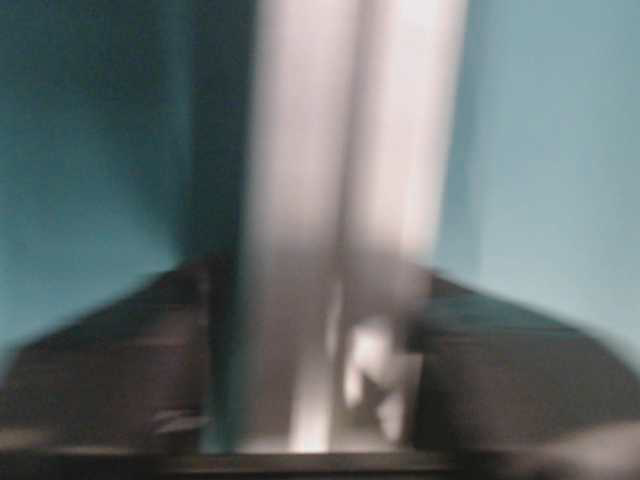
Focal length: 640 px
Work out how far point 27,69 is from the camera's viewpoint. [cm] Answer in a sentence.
Measured from the camera, point 27,69 is 13.4 centimetres away.
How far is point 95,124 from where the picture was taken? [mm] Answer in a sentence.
Looking through the camera, point 95,124 is about 138 millimetres away.
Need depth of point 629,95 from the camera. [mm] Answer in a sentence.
Looking through the camera, point 629,95 is about 151 millimetres away.
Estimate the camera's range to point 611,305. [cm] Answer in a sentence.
In this image, the depth of point 611,305 is roughly 16.4 centimetres.
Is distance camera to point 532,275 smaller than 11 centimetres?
no
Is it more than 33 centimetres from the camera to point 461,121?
no
